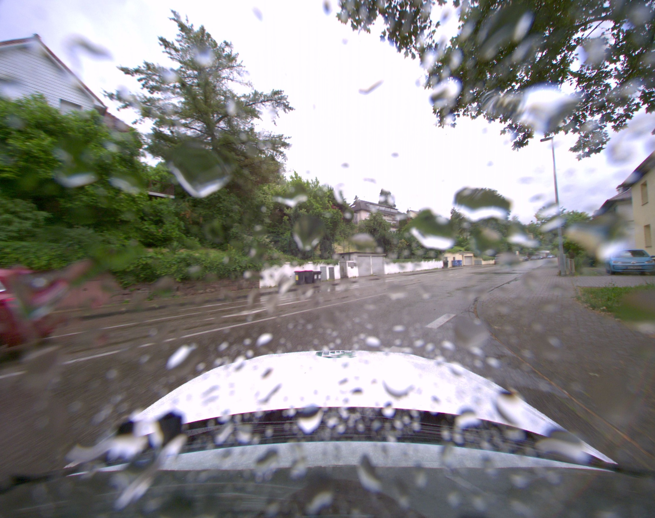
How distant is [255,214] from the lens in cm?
3147

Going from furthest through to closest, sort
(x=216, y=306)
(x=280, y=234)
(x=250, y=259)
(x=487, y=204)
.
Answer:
(x=487, y=204) > (x=280, y=234) > (x=250, y=259) > (x=216, y=306)

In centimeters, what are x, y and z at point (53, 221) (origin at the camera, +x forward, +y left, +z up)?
(1192, 1354, 173)

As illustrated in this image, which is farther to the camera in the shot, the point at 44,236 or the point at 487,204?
the point at 487,204

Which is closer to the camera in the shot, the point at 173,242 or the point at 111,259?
the point at 111,259

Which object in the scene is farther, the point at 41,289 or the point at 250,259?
the point at 250,259

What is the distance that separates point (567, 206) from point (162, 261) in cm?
3799

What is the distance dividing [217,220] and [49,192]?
26.7ft

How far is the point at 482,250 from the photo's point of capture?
59.0 metres

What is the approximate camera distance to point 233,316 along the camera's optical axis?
275 inches

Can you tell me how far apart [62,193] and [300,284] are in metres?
13.2

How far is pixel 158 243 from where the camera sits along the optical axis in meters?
15.5

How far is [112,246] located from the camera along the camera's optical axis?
1087 centimetres

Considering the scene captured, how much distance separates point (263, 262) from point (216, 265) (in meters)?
3.19

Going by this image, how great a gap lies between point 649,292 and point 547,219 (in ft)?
91.9

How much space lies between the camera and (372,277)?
77.4 feet

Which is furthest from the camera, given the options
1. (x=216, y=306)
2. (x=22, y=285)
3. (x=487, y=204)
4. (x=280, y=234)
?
(x=487, y=204)

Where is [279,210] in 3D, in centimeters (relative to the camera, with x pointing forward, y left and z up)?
(3728, 805, 705)

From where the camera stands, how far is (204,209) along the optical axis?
62.1ft

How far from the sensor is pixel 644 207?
1726 cm

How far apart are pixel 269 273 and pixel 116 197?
358 inches

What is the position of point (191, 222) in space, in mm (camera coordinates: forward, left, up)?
(17555, 10036, 2487)

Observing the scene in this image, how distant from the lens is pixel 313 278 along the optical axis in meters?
19.5
